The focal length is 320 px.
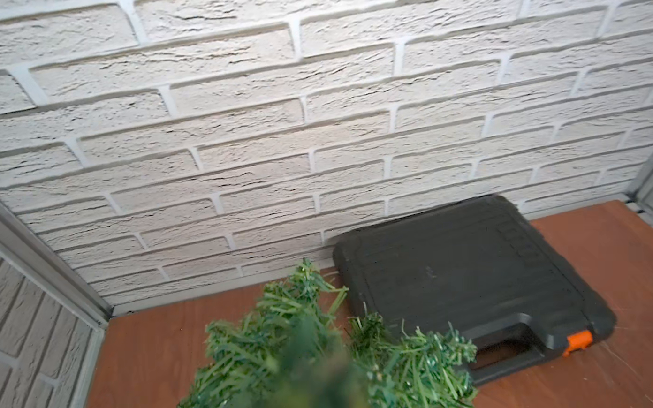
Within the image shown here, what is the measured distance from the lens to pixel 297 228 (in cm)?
62.1

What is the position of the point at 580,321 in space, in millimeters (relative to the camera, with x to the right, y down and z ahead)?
(373, 161, 478)

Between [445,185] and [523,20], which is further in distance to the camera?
[445,185]

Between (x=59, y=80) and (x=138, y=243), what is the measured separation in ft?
0.96

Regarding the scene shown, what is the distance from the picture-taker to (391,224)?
0.63 meters

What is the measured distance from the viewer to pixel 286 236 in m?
0.63

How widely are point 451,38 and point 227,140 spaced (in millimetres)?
341

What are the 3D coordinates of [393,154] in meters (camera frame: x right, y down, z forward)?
(0.115, -0.080, 0.545)

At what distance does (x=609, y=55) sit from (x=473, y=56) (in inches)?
8.88

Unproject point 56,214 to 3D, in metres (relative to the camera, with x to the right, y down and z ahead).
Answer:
(-0.425, 0.014, 0.491)

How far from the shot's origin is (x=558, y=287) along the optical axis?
1.683 feet

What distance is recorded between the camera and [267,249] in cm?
64.4

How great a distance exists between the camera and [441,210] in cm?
64.1

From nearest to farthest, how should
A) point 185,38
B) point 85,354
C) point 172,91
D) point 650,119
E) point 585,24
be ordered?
point 185,38, point 172,91, point 585,24, point 85,354, point 650,119

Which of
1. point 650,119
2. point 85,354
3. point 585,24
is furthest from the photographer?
point 650,119

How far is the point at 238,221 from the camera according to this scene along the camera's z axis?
57.9cm

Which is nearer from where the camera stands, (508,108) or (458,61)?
(458,61)

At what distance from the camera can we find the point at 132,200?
504 millimetres

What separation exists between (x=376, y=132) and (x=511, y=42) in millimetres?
219

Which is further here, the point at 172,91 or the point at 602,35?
the point at 602,35

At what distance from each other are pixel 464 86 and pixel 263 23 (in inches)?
12.11

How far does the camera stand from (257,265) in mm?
671

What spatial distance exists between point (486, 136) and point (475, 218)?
0.15 meters
